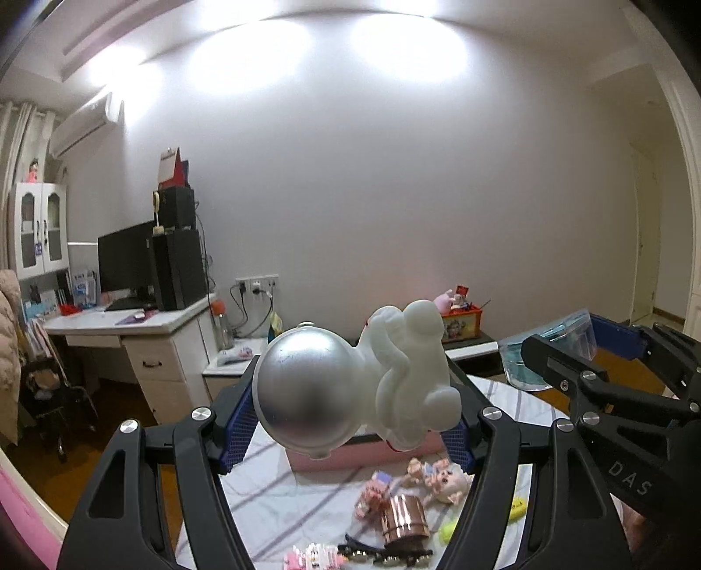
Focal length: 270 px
viewer distance to the spot at pixel column 267, row 297 (m) ... 1.42
additional distance the spot at pixel column 550, row 254 beyond the spot at pixel column 238, row 83 (m) ... 0.33
depth offset the spot at pixel column 357, row 187 relative to the spot at pixel column 205, row 374 (m) ... 0.26
the spot at pixel column 466, row 92 distance from viewpoint (m) ... 1.26
the spot at pixel column 354, row 337 depth (m) ... 1.51
estimated 3D distance, the spot at pixel column 238, row 83 to the spot at pixel column 205, row 374 (m) ... 1.62
true distance the spot at pixel column 357, row 187 to the spot at pixel column 550, row 254 (m) ... 1.43
